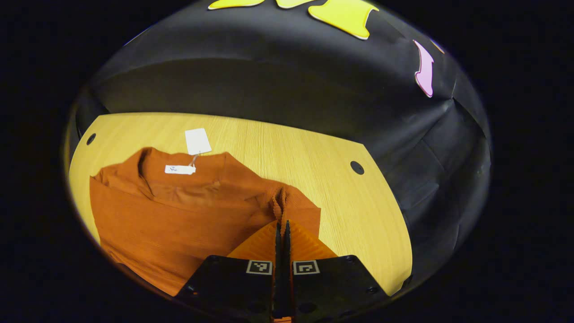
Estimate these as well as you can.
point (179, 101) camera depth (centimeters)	24.0
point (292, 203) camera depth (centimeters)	21.5
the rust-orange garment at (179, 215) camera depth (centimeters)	14.5
